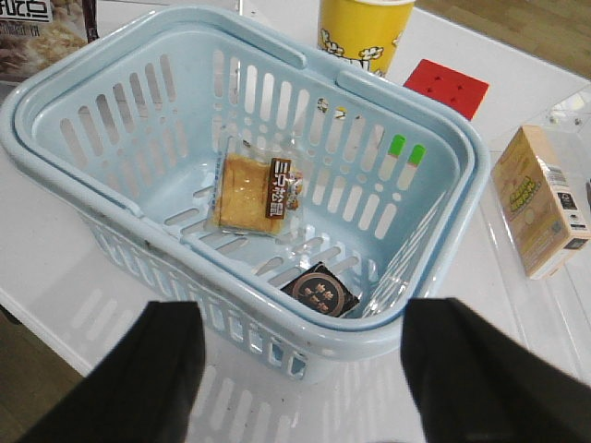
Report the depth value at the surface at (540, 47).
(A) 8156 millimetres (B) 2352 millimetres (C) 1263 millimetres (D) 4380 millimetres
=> (B)
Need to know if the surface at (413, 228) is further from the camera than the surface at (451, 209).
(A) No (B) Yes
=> (B)
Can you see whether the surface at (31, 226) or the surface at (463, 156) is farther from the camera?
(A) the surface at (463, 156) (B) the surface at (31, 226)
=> (B)
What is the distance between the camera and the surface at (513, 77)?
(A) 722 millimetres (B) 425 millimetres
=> (A)
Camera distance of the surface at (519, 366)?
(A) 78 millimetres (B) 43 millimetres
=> (A)
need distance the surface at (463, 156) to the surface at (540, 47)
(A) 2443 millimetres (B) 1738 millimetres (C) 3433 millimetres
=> (A)
